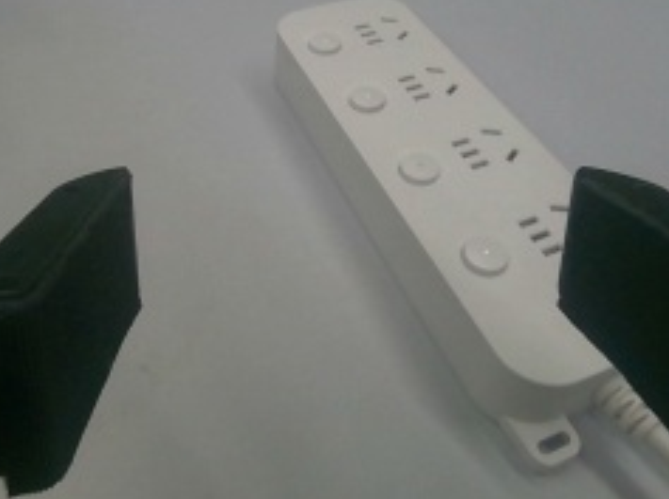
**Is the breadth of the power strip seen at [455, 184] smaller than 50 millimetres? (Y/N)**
N.

